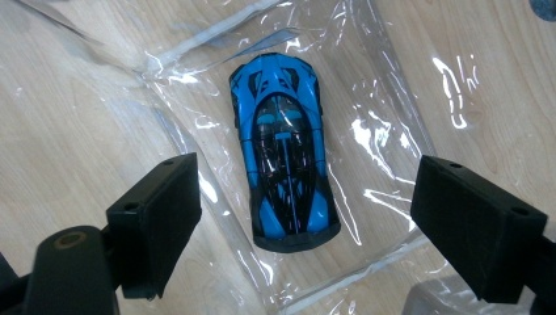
<question>how wide would u say the sleek toy car is
No need to be exact.</question>
<answer>63 millimeters</answer>
<question>What's the camera's distance to the sleek toy car? No need to be exact.</question>
<answer>216 millimeters</answer>
<question>The sleek toy car — how long is it? No need to be exact.</question>
<answer>153 millimeters</answer>
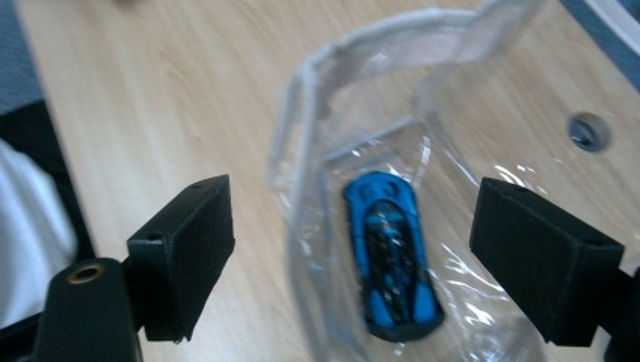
<question>how wide would u say the blue toy car is
No need to be exact.</question>
<answer>64 millimeters</answer>
<question>What's the camera's distance to the blue toy car? No need to be exact.</question>
<answer>291 millimeters</answer>
<question>The blue toy car — how long is it? No need to be exact.</question>
<answer>151 millimeters</answer>
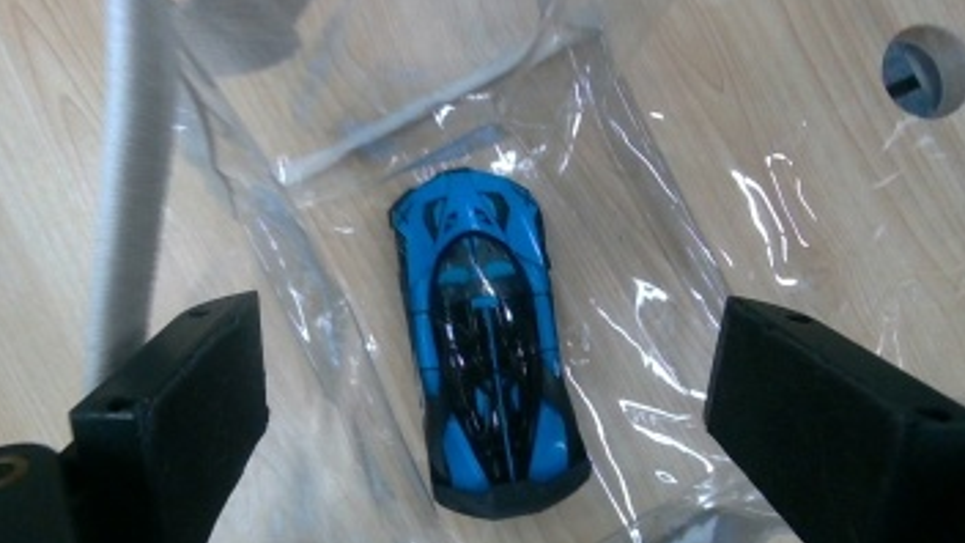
<question>What's the camera's distance to the blue toy car? No need to be exact.</question>
<answer>257 millimeters</answer>
